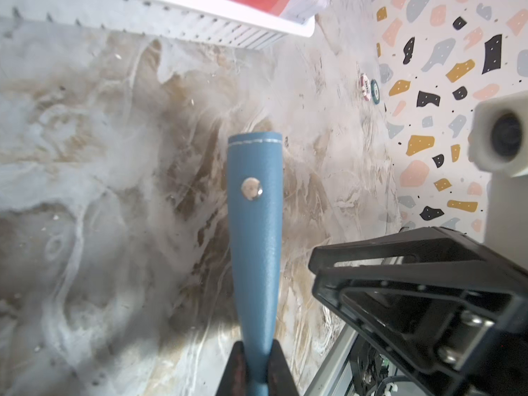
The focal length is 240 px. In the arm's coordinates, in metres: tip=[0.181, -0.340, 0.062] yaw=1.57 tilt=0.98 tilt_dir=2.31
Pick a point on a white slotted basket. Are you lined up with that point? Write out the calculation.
White slotted basket: at (230, 19)
Going straight down, the gripper lands at: (183, 332)
Error right in the image ≈ -0.009 m (as if seen from straight overhead; perspective puts the point's pixel right of the landing spot)
Error up in the image ≈ 0.140 m
Image right, in the arm's axes = (cos(yaw), sin(yaw)) = (cos(1.57), sin(1.57)) = (0.001, 1.000)
Image up, in the arm's axes = (-sin(yaw), cos(yaw)) = (-1.000, 0.001)
Move = error right × image right + error up × image up = -0.009 × (0.001, 1.000) + 0.140 × (-1.000, 0.001) = (-0.140, -0.009) m
Target = tip + move = (0.181, -0.340) + (-0.140, -0.009) = (0.041, -0.349) m
Distance to move = √((-0.140)² + (-0.009)²) = 0.140 m
Lined up (within 0.02 m)? 0.140 ≥ 0.02, so no
